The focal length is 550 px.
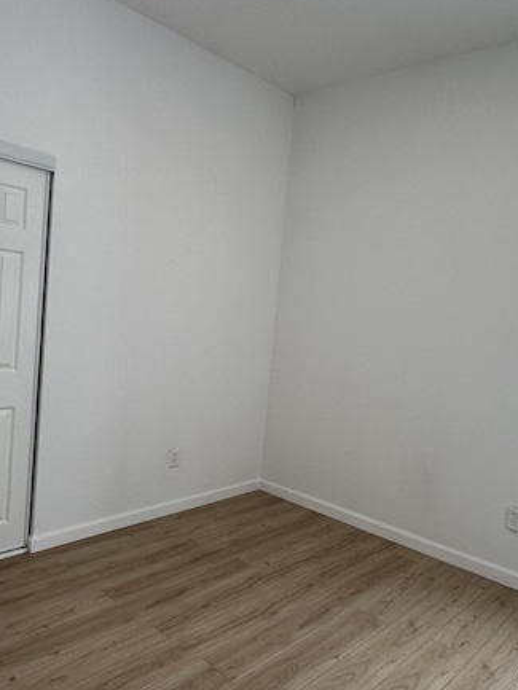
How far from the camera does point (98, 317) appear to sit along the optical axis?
322 cm

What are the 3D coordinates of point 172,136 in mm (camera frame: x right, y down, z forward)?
(-534, -1303, 3469)

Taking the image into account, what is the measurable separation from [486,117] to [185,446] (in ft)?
9.23

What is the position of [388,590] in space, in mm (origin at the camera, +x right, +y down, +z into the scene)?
(689, 1307, 2893)

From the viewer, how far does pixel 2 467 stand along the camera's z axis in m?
2.92

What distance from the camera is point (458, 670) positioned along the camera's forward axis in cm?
226

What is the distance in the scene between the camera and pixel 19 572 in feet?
9.21

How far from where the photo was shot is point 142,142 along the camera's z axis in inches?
130

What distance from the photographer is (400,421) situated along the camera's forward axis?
11.6 ft

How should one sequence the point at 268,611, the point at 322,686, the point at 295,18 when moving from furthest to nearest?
the point at 295,18 → the point at 268,611 → the point at 322,686

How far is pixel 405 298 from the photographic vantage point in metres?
3.53

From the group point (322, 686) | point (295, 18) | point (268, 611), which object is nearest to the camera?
point (322, 686)

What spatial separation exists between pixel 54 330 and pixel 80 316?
17cm

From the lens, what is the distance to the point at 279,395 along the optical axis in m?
4.28

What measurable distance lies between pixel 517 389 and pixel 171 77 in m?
2.77

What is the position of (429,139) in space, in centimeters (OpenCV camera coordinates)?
(107, -128, 343)

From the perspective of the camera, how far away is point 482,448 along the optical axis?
317 cm

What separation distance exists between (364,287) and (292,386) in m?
0.96

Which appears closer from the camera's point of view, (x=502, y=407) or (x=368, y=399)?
(x=502, y=407)

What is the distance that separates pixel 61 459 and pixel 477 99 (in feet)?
10.5

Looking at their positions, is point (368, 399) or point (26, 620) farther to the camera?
point (368, 399)

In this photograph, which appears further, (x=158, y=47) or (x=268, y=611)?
(x=158, y=47)

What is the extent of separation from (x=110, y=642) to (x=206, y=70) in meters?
3.31
